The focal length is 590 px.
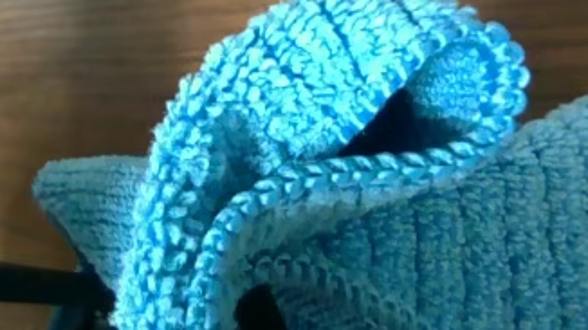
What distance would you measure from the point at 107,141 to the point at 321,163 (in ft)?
0.508

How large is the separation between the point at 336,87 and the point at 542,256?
60mm

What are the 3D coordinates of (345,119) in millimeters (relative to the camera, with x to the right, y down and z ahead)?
(7, -7, 89)

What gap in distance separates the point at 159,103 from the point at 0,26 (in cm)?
10.5

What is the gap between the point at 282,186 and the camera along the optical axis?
85 mm

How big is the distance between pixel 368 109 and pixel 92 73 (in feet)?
0.572

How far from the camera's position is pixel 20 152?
0.782 ft

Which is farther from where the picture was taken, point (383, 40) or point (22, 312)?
point (22, 312)

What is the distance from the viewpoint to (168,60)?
0.219 m

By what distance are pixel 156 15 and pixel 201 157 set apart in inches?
6.30

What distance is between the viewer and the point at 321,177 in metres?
0.087

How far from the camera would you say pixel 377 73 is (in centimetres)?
8.8

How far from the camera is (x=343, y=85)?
0.089m

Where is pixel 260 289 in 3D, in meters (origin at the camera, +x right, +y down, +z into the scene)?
(-0.005, 0.018, 0.089)

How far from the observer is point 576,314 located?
12.2 centimetres

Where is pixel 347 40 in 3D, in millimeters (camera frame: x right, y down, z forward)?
(8, -19, 89)

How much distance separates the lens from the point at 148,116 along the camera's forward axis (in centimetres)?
21.8

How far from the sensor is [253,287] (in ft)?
0.293

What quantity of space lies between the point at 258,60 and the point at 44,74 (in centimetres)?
18.5

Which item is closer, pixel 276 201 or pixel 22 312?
pixel 276 201
